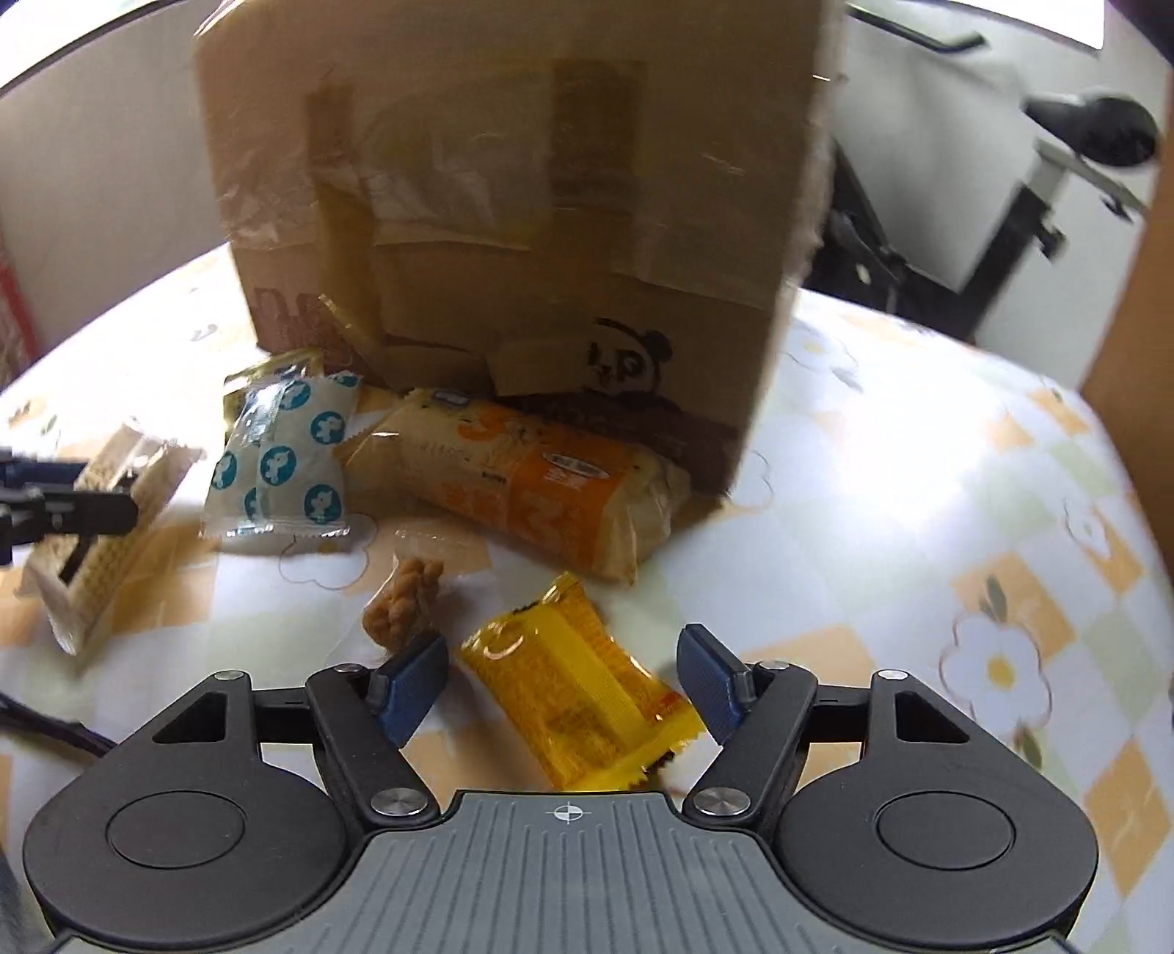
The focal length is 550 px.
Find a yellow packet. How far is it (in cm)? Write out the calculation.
Pixel: (580, 698)
Edges: (521, 738), (626, 651)
Apparent size = √((626 − 521)² + (738 − 651)²) = 136 px
True size ≈ 3.7 cm
Depth = focal length × true size ÷ apparent size = 550 × 3.7 ÷ 136 = 15.0 cm
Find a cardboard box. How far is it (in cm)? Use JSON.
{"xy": [514, 184], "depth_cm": 15.1}
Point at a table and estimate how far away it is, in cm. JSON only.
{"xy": [918, 478], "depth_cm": 22.2}
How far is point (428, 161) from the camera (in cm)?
15.4
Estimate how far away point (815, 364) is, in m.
0.288
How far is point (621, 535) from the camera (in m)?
0.167
